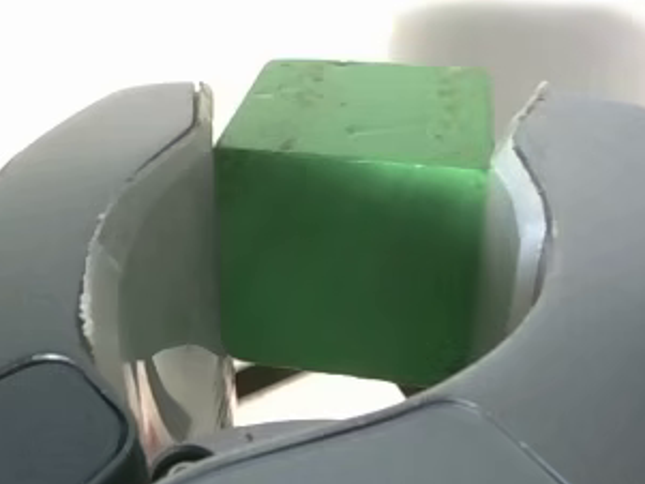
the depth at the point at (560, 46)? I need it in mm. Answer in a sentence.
The photo places the point at (560, 46) at a depth of 234 mm.
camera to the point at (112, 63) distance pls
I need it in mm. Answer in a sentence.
The point at (112, 63) has a depth from the camera of 246 mm.
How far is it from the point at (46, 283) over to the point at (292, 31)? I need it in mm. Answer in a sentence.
Measured in 3D, the distance from the point at (46, 283) to the point at (292, 31) is 171 mm.
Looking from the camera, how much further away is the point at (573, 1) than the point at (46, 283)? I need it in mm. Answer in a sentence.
The offset in depth of the point at (573, 1) relative to the point at (46, 283) is 148 mm.
